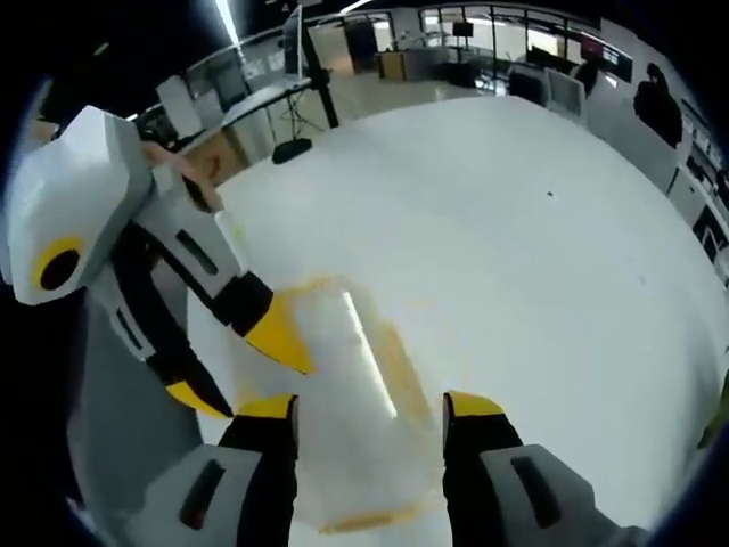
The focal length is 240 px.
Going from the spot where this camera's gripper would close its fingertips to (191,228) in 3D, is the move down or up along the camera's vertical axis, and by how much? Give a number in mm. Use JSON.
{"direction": "up", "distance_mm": 78}

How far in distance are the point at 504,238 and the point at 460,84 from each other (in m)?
4.597

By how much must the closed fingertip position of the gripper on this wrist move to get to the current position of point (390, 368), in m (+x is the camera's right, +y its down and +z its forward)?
(0.009, 0.024, 0.080)

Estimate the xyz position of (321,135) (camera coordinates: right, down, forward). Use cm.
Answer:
(-11.9, -37.7, 53.5)

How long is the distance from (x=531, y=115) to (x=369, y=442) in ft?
2.959

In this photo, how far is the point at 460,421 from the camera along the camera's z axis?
0.222 ft

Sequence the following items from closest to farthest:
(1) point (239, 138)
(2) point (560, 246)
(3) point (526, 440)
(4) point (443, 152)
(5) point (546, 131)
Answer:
(3) point (526, 440) → (2) point (560, 246) → (4) point (443, 152) → (5) point (546, 131) → (1) point (239, 138)

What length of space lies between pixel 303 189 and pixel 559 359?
1.440ft

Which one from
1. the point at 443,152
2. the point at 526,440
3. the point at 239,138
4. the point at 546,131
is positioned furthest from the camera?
the point at 239,138

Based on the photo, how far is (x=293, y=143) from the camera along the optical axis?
0.475 m

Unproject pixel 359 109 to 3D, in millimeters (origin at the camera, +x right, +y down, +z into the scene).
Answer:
(-112, -2219, 2572)

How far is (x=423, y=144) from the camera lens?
0.416 metres

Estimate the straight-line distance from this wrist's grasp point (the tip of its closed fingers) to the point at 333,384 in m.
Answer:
0.100

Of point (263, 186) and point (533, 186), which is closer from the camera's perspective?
point (533, 186)

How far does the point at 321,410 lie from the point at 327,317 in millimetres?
96

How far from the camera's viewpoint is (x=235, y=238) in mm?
100

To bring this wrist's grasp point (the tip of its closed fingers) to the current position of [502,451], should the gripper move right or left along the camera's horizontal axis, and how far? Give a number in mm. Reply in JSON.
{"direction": "right", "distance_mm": 25}

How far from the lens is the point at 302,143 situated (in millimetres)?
477

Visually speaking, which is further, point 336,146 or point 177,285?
point 336,146

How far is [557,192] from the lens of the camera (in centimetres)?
29.2

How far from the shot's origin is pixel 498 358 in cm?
19.0

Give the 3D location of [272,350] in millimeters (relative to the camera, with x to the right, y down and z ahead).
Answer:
(-49, 36, 113)

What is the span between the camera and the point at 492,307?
8.59 inches

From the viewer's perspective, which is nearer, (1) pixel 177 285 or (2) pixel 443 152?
(1) pixel 177 285

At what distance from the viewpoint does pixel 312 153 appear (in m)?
0.474

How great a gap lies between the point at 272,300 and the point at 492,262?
230mm

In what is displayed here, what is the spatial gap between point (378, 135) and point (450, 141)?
0.529 ft
